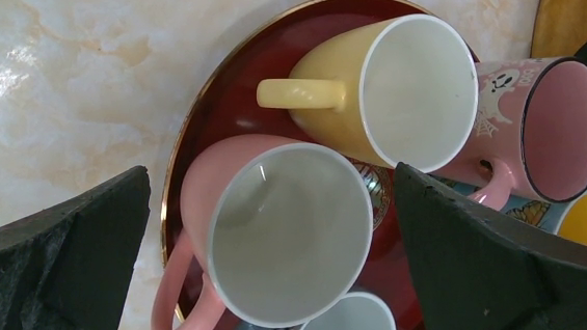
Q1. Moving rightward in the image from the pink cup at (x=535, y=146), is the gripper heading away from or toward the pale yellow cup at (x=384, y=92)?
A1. Away from.

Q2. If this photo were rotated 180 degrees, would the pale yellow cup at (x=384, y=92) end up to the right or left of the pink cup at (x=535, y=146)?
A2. Right.

